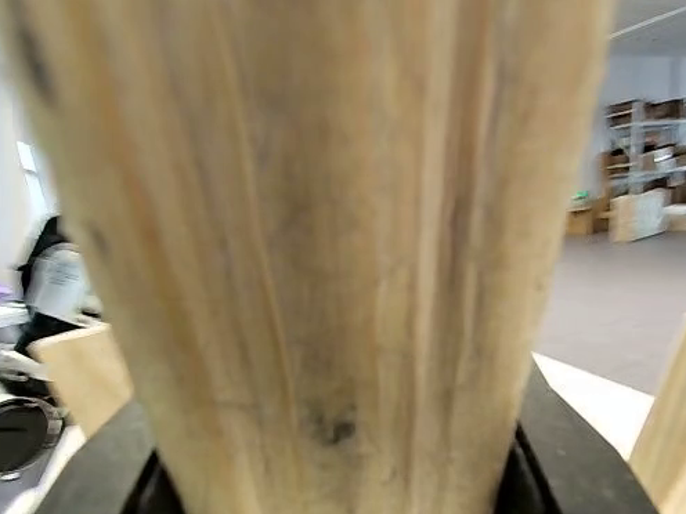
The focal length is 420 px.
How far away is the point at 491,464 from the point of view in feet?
0.196

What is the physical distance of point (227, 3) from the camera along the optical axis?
45 mm

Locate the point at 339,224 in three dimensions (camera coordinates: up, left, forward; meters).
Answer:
(0.004, 0.000, 0.052)

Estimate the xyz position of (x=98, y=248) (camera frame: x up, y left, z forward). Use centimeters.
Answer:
(0.1, 3.2, 5.5)

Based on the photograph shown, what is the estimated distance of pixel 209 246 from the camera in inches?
2.09

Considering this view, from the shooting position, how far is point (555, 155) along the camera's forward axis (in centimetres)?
5.3

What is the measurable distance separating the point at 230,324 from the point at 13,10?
0.130ft

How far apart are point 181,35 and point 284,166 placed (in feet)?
0.053

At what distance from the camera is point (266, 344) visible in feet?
0.186

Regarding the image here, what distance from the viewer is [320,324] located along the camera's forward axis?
56 millimetres

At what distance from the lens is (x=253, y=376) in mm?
57

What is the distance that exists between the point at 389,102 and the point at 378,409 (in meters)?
0.040

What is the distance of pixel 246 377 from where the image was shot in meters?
0.058

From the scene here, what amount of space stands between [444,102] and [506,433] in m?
0.046

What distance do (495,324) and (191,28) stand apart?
0.051 m

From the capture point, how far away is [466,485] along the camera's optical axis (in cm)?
5.9

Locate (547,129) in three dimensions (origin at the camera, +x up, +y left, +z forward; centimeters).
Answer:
(1.5, -2.4, 5.1)

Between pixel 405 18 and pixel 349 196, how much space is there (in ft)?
0.061
